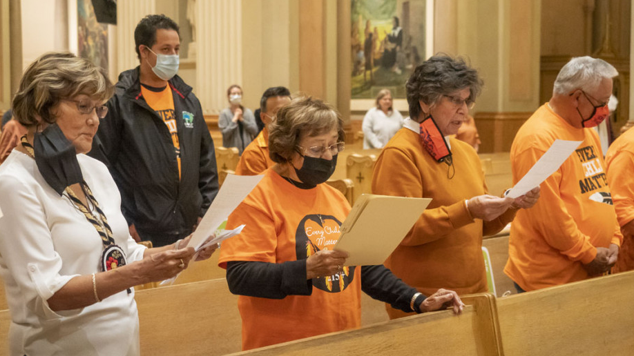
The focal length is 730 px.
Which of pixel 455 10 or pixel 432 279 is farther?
pixel 455 10

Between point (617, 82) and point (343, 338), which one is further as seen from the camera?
point (617, 82)

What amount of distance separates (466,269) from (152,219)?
1558 mm

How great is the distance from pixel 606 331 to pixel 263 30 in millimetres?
8366

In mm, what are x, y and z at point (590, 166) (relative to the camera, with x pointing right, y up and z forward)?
(1192, 50, 3176)

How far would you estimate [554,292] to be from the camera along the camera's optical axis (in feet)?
8.52

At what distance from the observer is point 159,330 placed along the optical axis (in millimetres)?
2793

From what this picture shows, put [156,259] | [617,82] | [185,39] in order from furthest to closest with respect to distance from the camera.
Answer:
[617,82], [185,39], [156,259]

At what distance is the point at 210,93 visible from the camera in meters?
10.0

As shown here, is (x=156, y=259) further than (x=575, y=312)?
No

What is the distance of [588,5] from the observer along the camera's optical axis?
15.2 m

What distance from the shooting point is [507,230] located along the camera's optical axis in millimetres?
4774

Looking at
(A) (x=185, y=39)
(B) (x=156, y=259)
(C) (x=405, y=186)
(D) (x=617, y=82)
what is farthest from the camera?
(D) (x=617, y=82)

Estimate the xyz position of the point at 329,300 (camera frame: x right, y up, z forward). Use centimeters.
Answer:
(4, -37, 220)

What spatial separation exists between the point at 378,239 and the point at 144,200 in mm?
1728

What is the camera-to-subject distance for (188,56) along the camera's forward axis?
10.6 m

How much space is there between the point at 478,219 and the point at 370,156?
365 centimetres

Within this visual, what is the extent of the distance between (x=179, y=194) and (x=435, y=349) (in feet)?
5.71

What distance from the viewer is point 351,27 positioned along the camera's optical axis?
13446 millimetres

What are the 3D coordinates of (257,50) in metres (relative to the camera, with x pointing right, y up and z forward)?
(-0.84, 1.80, 10.22)

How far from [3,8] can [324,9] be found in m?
4.76

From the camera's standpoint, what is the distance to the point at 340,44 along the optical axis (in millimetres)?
11930

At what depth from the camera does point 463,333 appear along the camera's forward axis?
231 cm
